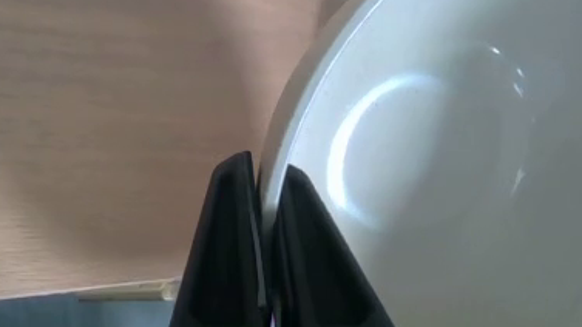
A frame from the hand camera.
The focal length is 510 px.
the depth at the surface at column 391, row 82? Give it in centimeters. 16.6 centimeters from the camera.
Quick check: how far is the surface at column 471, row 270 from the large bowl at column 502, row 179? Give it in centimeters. 3.4 centimeters or so.
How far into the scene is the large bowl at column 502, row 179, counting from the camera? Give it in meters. Depth: 0.191 meters.
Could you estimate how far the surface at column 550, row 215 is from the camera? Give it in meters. Depth: 0.190 meters.
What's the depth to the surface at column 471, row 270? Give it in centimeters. Maybe 18.7 centimeters.
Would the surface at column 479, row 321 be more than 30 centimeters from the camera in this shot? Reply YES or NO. NO
